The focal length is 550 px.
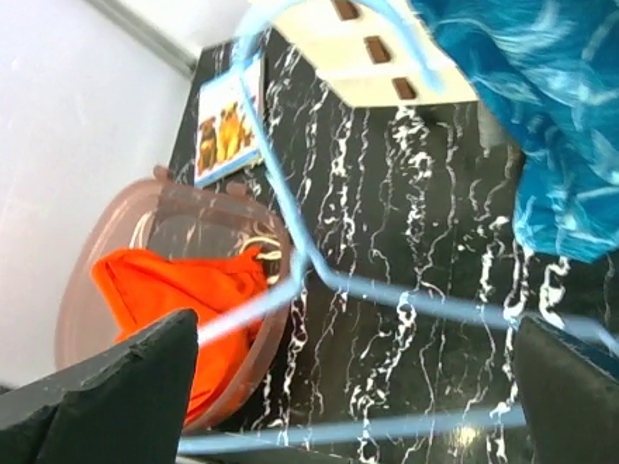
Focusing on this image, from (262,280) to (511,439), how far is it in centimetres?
38.5

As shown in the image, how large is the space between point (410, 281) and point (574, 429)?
567 mm

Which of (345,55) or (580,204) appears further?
(345,55)

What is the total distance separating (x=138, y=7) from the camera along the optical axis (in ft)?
3.46

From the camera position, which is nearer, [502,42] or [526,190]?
[502,42]

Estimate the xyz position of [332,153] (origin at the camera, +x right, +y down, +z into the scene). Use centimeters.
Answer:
(3.5, -11.5, 82.0)

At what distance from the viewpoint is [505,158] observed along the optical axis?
648 mm

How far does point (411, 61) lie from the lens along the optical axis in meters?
0.67

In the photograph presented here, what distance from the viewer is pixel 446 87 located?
2.293 feet

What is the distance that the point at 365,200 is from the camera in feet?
2.47

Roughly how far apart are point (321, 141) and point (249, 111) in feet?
0.61

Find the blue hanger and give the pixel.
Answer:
[410,300]

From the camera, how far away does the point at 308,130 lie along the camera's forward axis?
0.87m

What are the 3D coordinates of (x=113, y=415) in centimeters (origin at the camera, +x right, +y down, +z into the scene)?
(-3.5, 3.3, 10.1)

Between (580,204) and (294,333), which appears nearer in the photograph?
(580,204)

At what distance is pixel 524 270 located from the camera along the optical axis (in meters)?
0.58

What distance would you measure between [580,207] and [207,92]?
0.73 metres

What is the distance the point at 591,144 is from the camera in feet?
1.51
